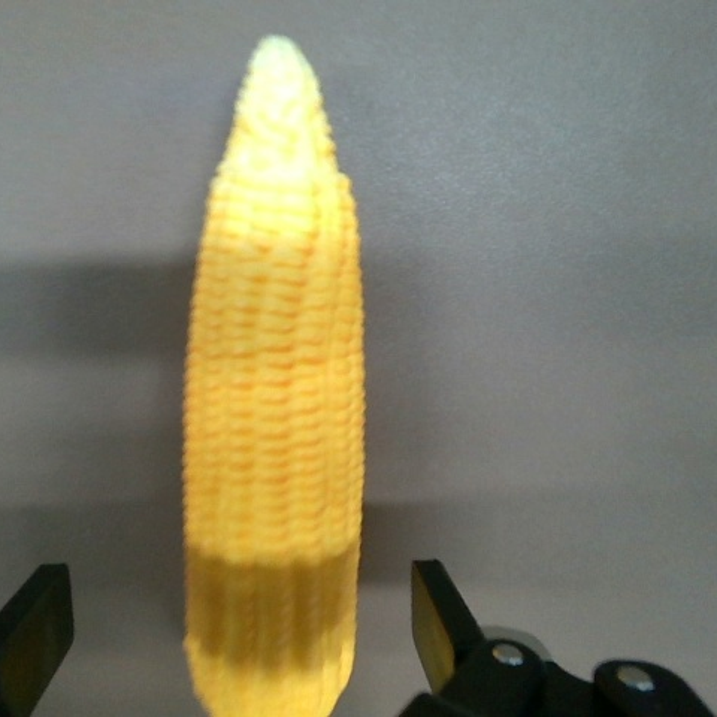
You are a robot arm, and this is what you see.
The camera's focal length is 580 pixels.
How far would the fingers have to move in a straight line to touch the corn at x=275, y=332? 0.07 metres
